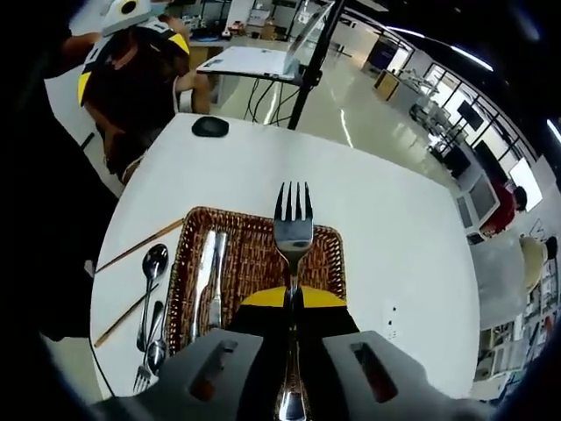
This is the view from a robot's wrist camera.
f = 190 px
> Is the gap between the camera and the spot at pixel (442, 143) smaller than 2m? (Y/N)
N
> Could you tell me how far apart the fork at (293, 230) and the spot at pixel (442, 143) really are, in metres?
5.116m
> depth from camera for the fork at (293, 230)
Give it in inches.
5.2in
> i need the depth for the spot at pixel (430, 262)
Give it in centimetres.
40.8cm
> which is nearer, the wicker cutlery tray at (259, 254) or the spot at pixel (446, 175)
the wicker cutlery tray at (259, 254)
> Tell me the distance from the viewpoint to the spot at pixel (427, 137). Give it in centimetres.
355.8cm
